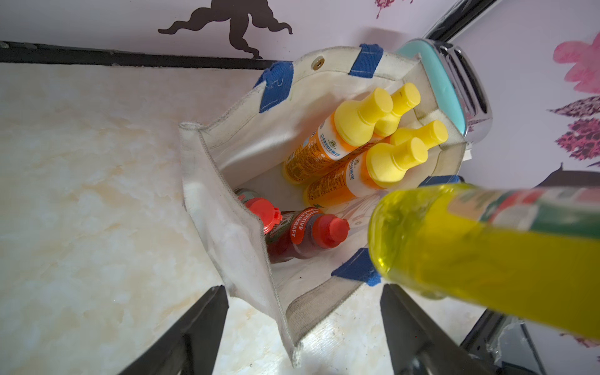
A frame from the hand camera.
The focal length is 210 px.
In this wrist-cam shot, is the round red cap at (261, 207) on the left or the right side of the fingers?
left
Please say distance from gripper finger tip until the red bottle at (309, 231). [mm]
120 millimetres
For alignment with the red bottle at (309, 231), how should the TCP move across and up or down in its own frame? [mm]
8 millimetres right / 53 millimetres down
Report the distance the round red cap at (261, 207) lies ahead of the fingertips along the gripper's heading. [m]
0.079 metres
